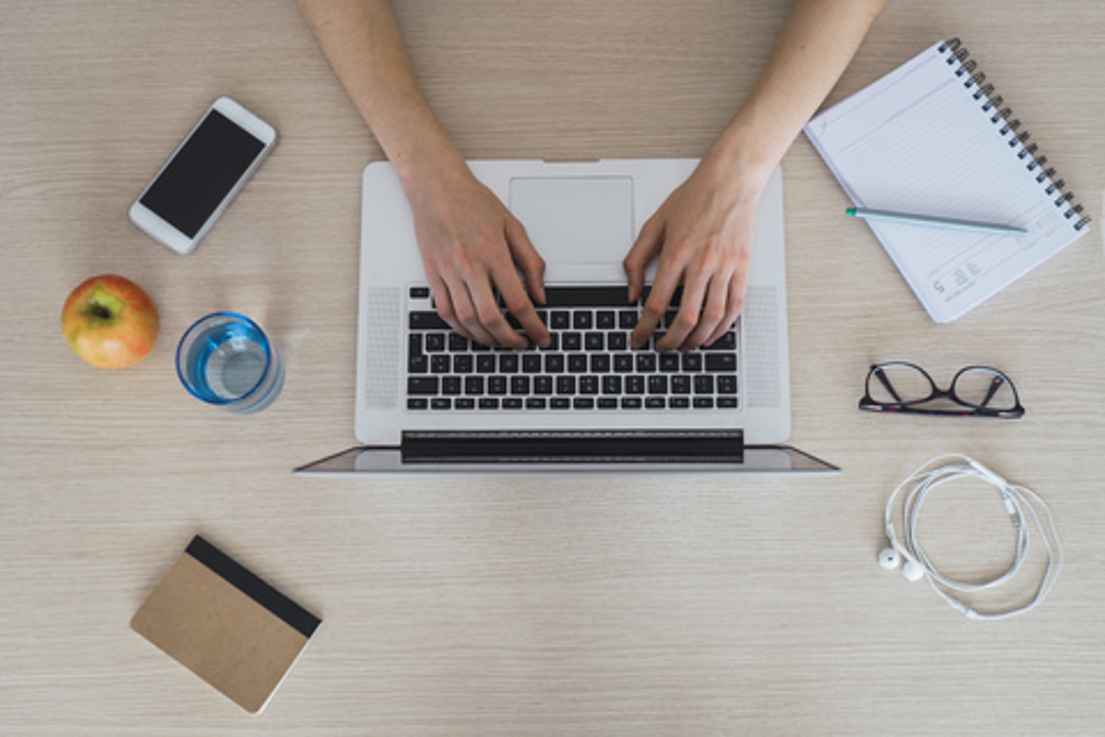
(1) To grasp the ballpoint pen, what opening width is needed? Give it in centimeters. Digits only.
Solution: 0.8
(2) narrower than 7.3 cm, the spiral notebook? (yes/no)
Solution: no
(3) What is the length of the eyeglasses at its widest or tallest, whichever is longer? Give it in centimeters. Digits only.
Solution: 12.9
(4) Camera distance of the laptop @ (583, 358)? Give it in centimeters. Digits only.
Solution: 73.7
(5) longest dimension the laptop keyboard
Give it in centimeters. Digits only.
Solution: 27.5
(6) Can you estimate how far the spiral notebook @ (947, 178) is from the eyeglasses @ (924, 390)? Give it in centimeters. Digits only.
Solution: 18.6
